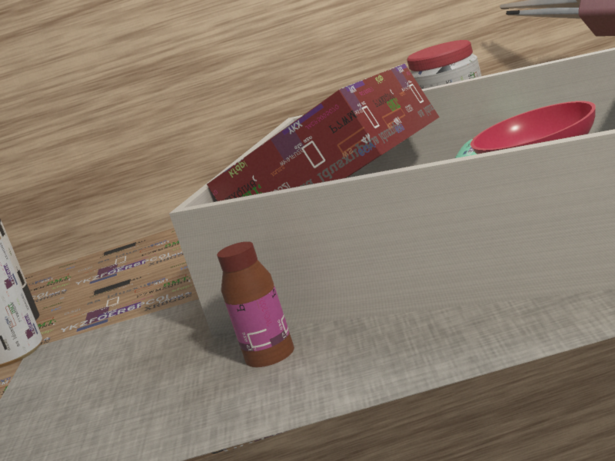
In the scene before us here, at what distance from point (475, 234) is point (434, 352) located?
0.329 ft

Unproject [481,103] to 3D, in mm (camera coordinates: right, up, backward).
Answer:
(183, 133, -987)

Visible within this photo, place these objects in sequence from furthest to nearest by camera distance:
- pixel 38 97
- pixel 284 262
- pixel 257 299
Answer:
pixel 38 97 > pixel 284 262 > pixel 257 299

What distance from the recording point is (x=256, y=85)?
4.327 ft

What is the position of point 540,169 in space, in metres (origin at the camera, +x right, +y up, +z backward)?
(0.172, 0.045, -0.694)

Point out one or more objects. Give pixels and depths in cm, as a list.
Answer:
- box (333,137): 80.4 cm

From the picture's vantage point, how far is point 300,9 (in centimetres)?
129.9

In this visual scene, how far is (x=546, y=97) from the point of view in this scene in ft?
3.16

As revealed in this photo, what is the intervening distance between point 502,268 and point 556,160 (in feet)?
0.32

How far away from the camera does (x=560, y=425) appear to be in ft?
5.03

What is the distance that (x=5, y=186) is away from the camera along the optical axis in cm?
131.0

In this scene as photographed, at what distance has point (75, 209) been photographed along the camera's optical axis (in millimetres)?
1332

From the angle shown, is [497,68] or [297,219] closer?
[297,219]

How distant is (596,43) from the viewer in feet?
4.49

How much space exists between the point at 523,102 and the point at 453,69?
0.11 meters

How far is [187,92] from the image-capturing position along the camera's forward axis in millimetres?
1309

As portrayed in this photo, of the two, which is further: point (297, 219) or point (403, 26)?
point (403, 26)

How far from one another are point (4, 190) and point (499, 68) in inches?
28.48
